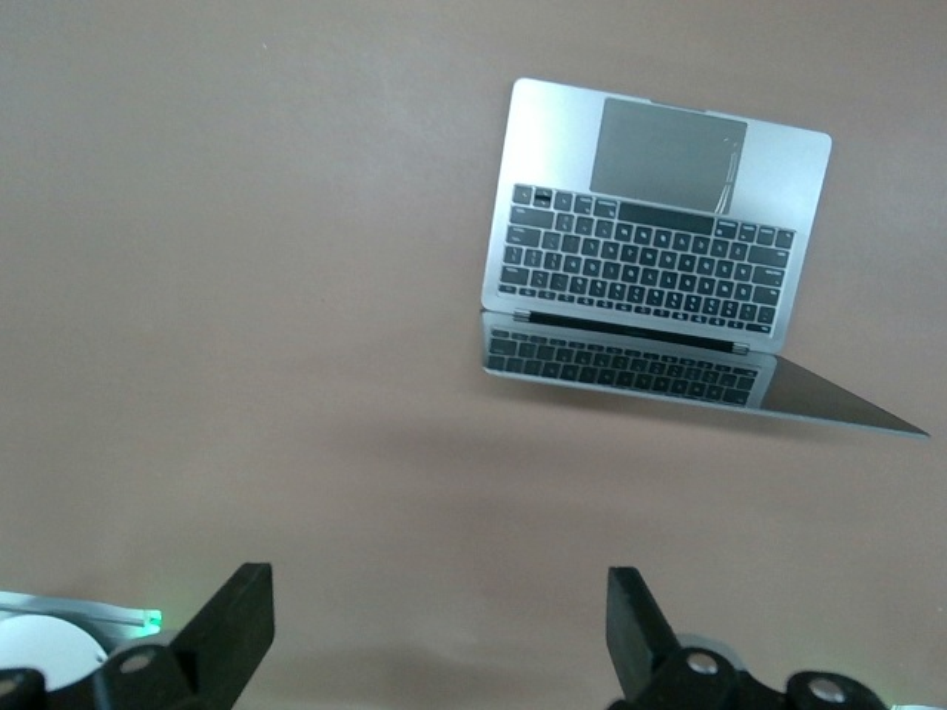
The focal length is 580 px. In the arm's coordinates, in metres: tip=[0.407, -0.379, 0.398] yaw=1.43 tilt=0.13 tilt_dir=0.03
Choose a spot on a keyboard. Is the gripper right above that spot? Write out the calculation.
Keyboard: at (583, 250)
Going straight down, the gripper lands at: (457, 337)
Gap right in the image ≈ 0.121 m
Gap up in the image ≈ 0.081 m
Image right, in the arm's axes = (cos(yaw), sin(yaw)) = (cos(1.43), sin(1.43)) = (0.140, 0.990)
Image up, in the arm's axes = (-sin(yaw), cos(yaw)) = (-0.990, 0.140)
Move = gap right * image right + gap up * image up = 0.121 * (0.140, 0.990) + 0.081 * (-0.990, 0.140) = (-0.063, 0.131) m
New position = tip + move = (0.407, -0.379) + (-0.063, 0.131) = (0.344, -0.248) m
Distance to move = sqrt((-0.063)^2 + 0.131^2) = 0.145 m
Lined up (within 0.02 m)? 0.145 >= 0.02, so no
